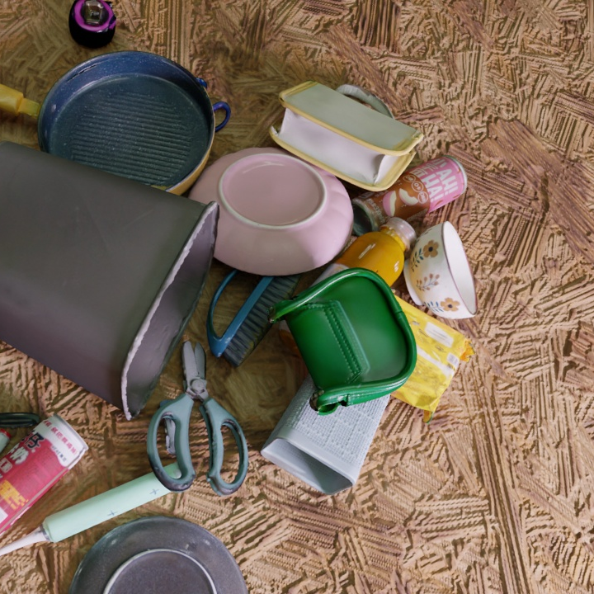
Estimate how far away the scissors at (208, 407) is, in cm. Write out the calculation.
Edge pixels: (182, 345), (246, 476)
Real size across the line of sight ~ 15.0 cm
Size in pixels = sqrt((246 - 182)**2 + (476 - 345)**2) = 146 px
Focal length ~ 760 px
Depth = focal length * real size / size in pixels = 760 * 15.0 / 146 = 78.1 cm
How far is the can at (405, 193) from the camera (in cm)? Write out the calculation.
Edge pixels: (352, 226), (466, 172)
Real size across the line of sight ~ 15.2 cm
Size in pixels = sqrt((466 - 352)**2 + (226 - 172)**2) = 126 px
Depth = focal length * real size / size in pixels = 760 * 15.2 / 126 = 91.7 cm
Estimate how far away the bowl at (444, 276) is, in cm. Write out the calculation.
Edge pixels: (444, 221), (444, 318)
Real size across the line of sight ~ 11.2 cm
Size in pixels = 318 - 221 = 97 px
Depth = focal length * real size / size in pixels = 760 * 11.2 / 97 = 87.8 cm
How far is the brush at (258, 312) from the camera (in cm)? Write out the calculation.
Edge pixels: (295, 274), (235, 365)
Real size across the line of sight ~ 12.0 cm
Size in pixels = sqrt((295 - 235)**2 + (365 - 274)**2) = 109 px
Depth = focal length * real size / size in pixels = 760 * 12.0 / 109 = 83.7 cm
